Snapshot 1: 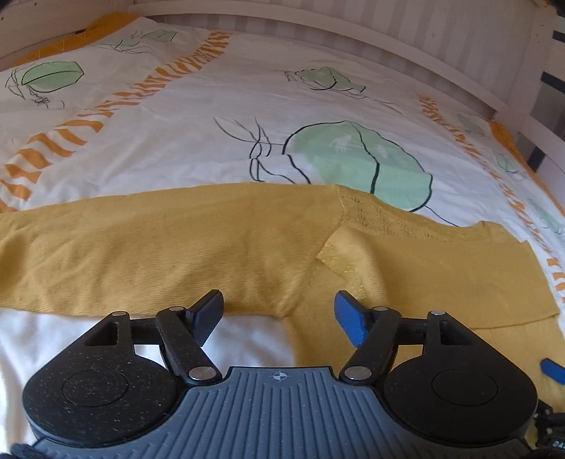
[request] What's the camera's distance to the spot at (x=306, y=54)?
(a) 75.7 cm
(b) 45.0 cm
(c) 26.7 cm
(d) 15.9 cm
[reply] (a)
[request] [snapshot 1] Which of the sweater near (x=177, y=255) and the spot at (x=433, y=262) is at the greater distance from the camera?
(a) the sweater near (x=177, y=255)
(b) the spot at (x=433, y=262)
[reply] (b)
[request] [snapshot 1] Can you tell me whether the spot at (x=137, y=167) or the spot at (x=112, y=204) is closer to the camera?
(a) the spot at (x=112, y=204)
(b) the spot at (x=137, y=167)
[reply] (a)
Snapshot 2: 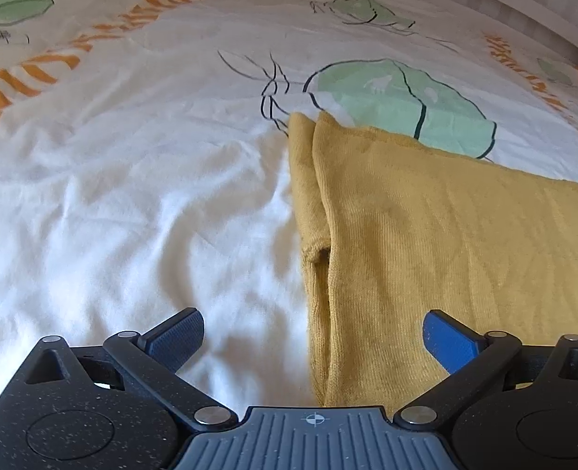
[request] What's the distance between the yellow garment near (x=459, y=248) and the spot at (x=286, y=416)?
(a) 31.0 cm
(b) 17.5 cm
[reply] (b)
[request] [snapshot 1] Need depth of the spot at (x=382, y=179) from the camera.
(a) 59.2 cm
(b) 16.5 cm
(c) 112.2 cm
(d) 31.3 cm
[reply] (d)
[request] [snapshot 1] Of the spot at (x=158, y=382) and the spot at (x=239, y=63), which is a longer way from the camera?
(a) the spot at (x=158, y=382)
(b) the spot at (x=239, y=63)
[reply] (b)
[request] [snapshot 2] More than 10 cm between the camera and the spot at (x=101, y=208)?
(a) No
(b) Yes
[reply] (b)
